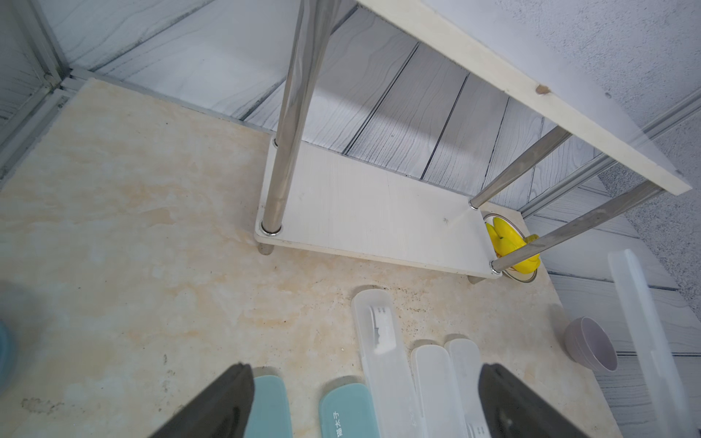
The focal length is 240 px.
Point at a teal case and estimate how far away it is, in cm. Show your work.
Position in the image: (347, 409)
Opposite edges: (319, 410), (374, 410)
Span in the image = 374 − 319 = 55 px
Actual span ≈ 7.5 cm
Distance from the camera = focal length × actual span / span in the image = 240 × 7.5 / 55 = 32.7 cm
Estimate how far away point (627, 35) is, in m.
0.444
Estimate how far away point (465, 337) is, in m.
0.487
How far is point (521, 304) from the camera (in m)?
0.608
